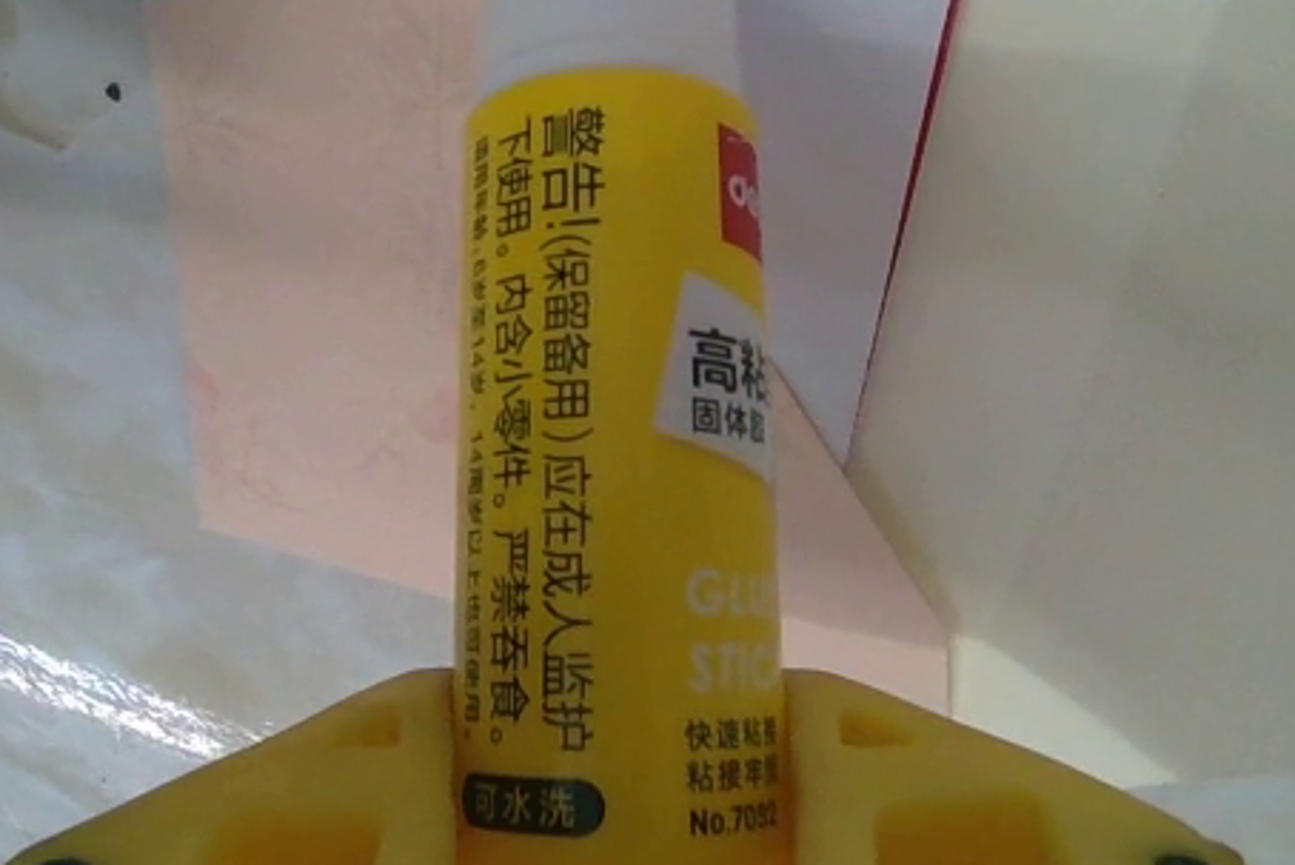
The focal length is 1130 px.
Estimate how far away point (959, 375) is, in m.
0.121
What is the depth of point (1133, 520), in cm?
12.3
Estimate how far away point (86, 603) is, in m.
0.198
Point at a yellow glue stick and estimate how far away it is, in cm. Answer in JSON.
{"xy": [623, 846], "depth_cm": 6.5}
